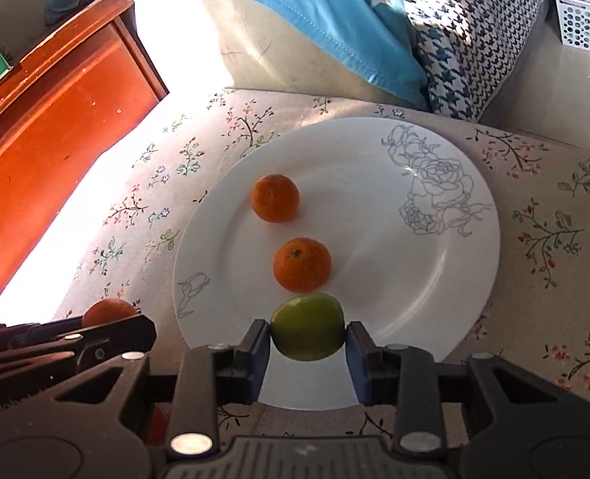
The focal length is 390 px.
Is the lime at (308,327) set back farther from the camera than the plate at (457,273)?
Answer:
No.
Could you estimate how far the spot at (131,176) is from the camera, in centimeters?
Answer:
38 centimeters.
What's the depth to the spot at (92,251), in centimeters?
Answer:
33 centimeters.
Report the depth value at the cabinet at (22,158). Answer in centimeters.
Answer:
35 centimeters.
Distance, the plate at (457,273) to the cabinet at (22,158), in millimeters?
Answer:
430 millimeters.
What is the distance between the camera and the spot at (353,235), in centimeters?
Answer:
24 centimeters.
